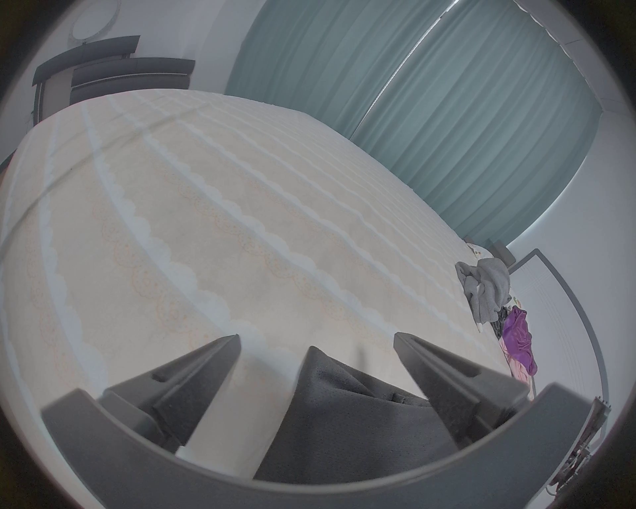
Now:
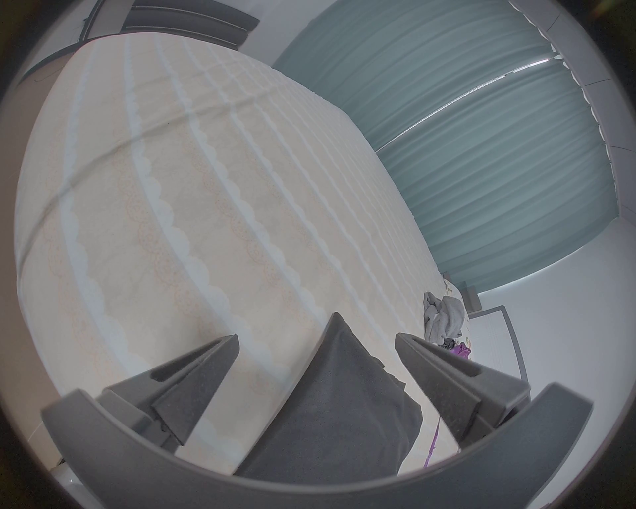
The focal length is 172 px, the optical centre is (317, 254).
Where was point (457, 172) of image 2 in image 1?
[438, 129]
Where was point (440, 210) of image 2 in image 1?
[437, 174]
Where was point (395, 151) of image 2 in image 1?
[370, 130]
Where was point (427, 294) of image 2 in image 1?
[459, 265]
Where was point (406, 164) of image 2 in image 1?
[385, 141]
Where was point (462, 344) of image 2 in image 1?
[515, 308]
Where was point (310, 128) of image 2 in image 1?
[253, 125]
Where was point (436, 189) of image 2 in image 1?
[424, 154]
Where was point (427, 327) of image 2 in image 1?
[474, 306]
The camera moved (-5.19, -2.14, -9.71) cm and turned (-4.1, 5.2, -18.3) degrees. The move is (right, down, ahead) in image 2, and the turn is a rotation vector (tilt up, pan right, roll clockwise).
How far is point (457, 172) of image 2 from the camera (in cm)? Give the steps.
In image 1: (438, 129)
Lens distortion: too large to triangulate
Depth ≈ 106.5 cm
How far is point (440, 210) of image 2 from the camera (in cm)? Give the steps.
In image 1: (437, 174)
Lens distortion: too large to triangulate
Depth ≈ 126.5 cm
